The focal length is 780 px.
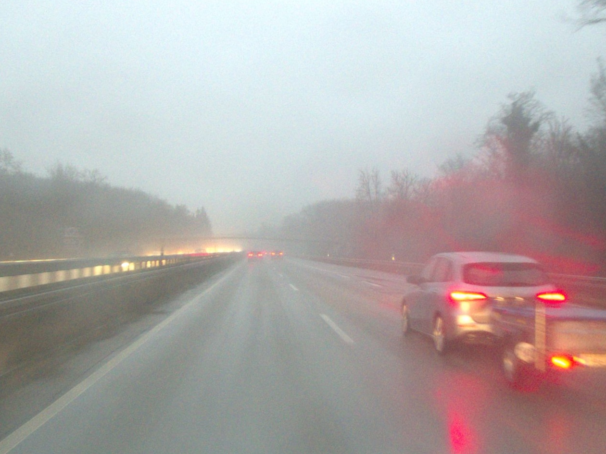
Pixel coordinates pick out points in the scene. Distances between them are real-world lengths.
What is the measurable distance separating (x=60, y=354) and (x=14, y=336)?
3.73 feet

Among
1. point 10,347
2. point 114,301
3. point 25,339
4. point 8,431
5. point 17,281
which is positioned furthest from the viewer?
point 114,301

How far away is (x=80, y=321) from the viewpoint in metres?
12.7

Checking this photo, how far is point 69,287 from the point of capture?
660 inches

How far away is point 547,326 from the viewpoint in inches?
401

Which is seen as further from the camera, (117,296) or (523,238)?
(117,296)

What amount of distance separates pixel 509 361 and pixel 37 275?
8626 millimetres

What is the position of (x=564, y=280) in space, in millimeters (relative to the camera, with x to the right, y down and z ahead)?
(3386, 665, 10193)

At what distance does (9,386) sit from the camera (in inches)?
339

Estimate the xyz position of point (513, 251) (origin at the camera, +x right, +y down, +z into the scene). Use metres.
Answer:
(2.74, 0.30, 10.21)

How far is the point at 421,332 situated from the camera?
44.5 ft

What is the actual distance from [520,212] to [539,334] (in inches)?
60.1

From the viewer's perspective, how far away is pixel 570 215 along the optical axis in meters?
10.2

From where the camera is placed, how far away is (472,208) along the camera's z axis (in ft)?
33.7

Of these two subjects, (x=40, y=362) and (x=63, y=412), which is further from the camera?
(x=40, y=362)

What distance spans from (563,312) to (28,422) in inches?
267

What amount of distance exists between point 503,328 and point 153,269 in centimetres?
2218

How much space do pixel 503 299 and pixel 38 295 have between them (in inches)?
336

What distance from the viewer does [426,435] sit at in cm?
652

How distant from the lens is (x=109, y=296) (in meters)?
16.7

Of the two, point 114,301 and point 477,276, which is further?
point 114,301

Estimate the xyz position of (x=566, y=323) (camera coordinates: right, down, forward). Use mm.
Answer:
(3422, 1201, 10183)

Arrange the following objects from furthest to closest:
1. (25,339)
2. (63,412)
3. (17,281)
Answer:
(17,281) > (25,339) > (63,412)
